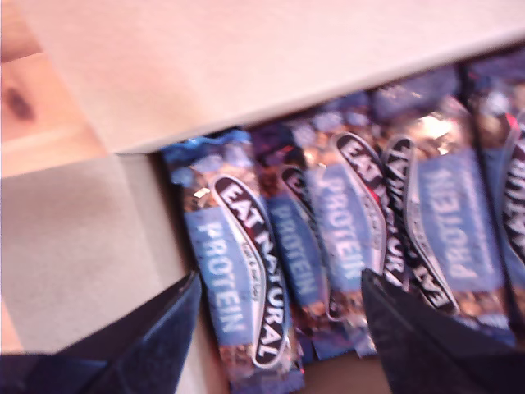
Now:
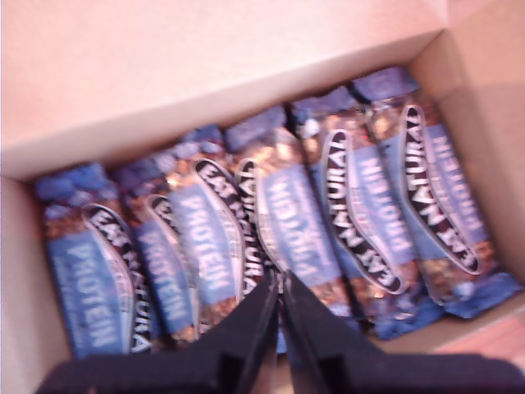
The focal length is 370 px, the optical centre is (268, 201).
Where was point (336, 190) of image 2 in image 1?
[519, 189]
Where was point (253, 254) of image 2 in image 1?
[396, 246]
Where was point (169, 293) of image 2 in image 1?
[300, 269]
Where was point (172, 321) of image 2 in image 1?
[303, 295]
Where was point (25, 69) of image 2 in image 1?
[173, 55]
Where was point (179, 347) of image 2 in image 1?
[308, 319]
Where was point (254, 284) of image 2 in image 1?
[394, 279]
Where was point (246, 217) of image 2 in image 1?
[391, 203]
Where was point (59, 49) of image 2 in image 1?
[211, 29]
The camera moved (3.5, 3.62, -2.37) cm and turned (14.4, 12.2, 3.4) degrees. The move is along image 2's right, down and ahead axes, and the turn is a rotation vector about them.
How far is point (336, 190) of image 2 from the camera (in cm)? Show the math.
In image 1: (519, 189)
Lens distortion: small
With the camera's turn undone = (519, 189) rotated by (-14.4, -12.2, -3.4) degrees = (422, 268)
Shift in x = 422 - 336 = 86 px
Pixels from centre = 422 - 268 = 154 px
Depth = (focal length · move right - pixels from centre · move ahead) / shift = (370 · 3.5 - 154 · (-2.37)) / 86 = (1295 - (-364.98)) / 86 = 1659.98 / 86 = 19.3 cm
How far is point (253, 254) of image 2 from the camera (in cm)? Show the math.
In image 1: (396, 246)
Lens distortion: small
With the camera's turn undone = (396, 246) rotated by (-14.4, -12.2, -3.4) degrees = (323, 335)
Shift in y = 335 - 254 = 81 px
Pixels from centre = 335 - 201 = 134 px
Depth = (focal length · move down - pixels from centre · move ahead) / shift = (370 · 3.62 - 134 · (-2.37)) / 81 = (1339.4 - (-317.58)) / 81 = 1656.98 / 81 = 20.5 cm
